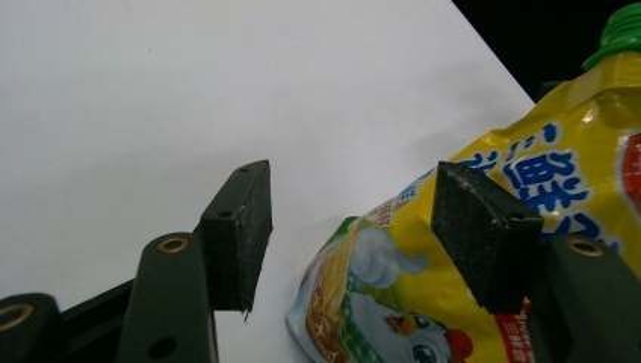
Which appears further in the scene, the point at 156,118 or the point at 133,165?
the point at 156,118

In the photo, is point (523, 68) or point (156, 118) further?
point (523, 68)

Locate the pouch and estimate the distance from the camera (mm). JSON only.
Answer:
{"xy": [529, 188], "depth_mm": 110}

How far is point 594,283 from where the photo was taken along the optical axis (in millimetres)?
57

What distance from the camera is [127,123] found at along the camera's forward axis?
20.0 cm

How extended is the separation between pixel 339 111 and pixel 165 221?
0.178 m

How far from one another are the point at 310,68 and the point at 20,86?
0.686ft

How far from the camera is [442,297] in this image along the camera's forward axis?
123 mm

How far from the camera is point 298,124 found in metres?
0.267

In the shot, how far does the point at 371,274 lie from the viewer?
14.6cm

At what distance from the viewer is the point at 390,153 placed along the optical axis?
1.004ft

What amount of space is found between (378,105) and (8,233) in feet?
0.953

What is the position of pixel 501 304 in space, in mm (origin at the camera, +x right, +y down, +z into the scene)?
(42, 28, 75)

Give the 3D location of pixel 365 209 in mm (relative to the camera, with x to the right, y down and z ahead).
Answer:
(35, 22, 260)

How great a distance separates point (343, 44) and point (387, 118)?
0.321 feet

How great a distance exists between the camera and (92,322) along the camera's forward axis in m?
0.062

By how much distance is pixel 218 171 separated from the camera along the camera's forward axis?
214 mm

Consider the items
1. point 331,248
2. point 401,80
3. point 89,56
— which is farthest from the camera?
point 401,80
